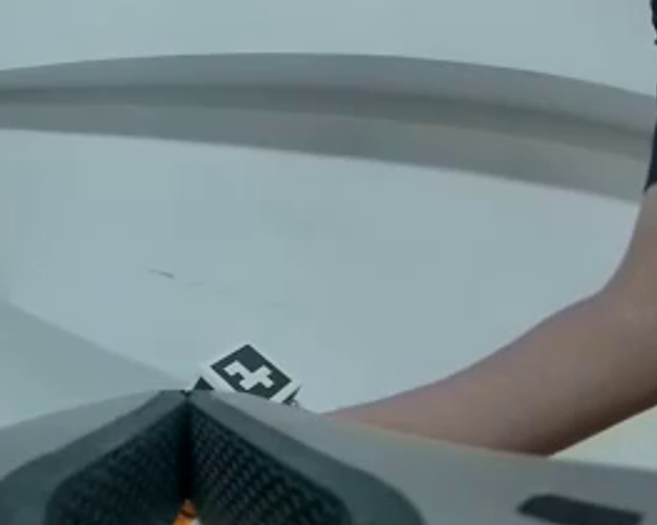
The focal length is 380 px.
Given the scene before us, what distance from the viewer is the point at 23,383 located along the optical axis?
52.0 centimetres

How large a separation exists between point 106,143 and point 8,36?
56.3cm

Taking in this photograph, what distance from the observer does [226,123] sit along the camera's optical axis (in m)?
0.853

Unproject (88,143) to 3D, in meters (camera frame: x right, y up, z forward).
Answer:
(-0.666, 0.335, 0.882)

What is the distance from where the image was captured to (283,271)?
83.1cm

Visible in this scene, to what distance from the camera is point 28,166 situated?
89.7cm

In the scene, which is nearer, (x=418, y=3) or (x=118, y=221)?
(x=418, y=3)

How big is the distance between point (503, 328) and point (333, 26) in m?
0.686

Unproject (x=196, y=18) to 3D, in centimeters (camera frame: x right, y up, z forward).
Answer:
(-26.7, 56.0, 71.5)

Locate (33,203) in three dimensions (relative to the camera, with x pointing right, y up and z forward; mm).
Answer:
(-872, 158, 887)

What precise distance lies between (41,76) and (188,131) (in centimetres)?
53.8

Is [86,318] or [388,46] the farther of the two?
[86,318]

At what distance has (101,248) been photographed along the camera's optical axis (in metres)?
0.864

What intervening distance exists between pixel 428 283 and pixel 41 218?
3.429 ft

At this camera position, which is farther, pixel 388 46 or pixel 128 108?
pixel 128 108

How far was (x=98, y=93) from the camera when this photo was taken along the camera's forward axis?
88.4 centimetres

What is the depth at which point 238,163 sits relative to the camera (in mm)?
848

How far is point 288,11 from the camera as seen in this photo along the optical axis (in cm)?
70.1

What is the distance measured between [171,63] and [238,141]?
0.818 feet

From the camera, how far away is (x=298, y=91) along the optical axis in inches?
33.14

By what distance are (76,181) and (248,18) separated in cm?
66.1
